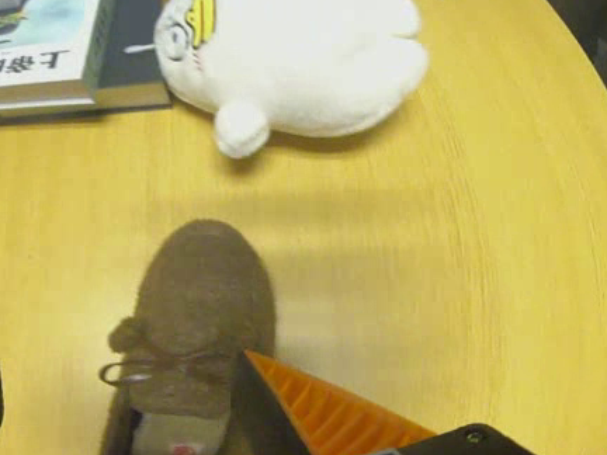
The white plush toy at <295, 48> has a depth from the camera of twenty-six centimetres.
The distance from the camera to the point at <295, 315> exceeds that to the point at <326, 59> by five centimetres.
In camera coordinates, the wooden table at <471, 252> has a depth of thirty-four centimetres.
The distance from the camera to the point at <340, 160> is thirty-five centimetres.
